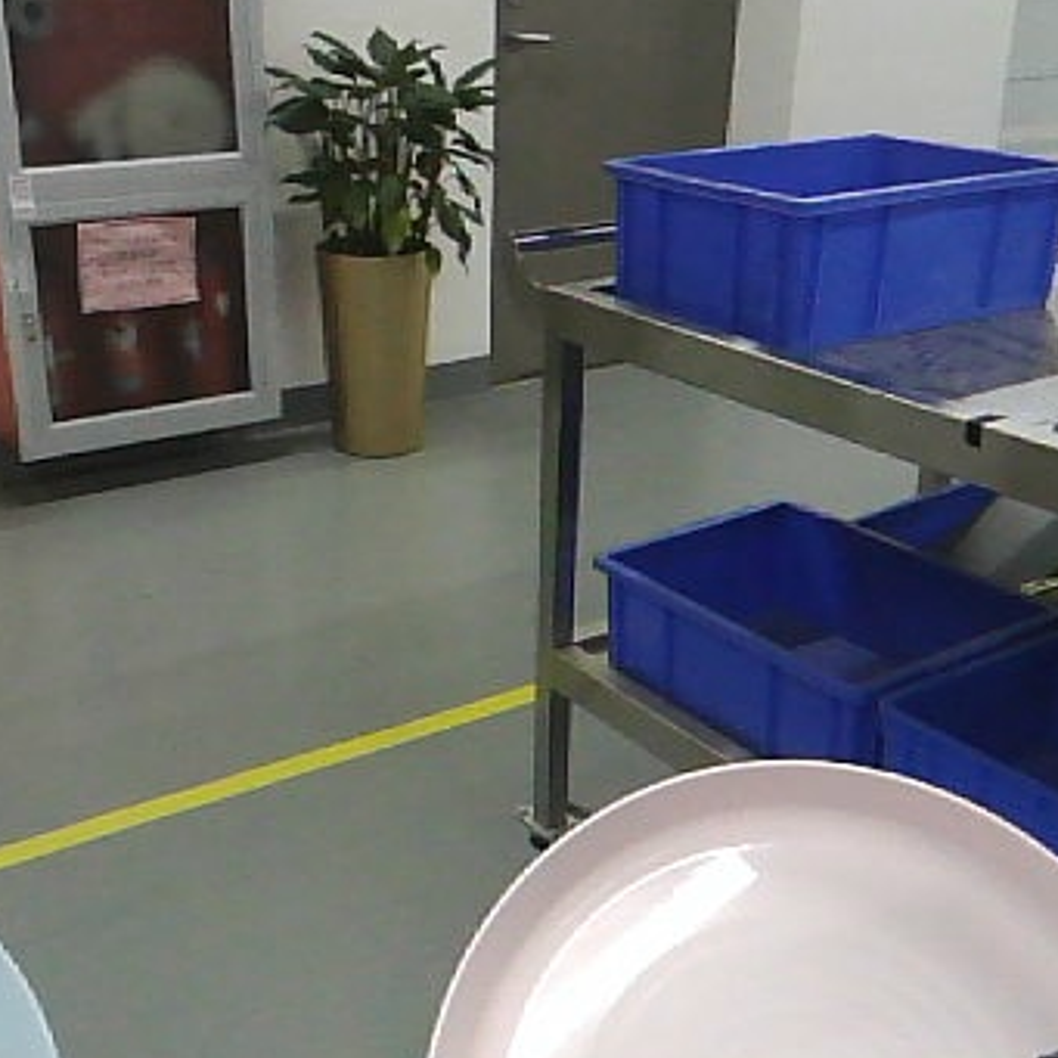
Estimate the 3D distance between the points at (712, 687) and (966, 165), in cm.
75.1
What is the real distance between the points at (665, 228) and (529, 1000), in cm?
152.5
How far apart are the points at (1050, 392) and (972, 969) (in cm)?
136.2
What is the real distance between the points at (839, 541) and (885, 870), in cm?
171.0
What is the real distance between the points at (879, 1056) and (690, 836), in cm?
7.3
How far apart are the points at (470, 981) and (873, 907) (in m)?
0.106
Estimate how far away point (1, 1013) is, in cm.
42.4
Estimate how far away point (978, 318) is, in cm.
181.9
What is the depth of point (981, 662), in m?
1.727
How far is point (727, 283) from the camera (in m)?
1.727
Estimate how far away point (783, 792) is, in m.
0.402
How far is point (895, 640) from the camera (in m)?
2.053
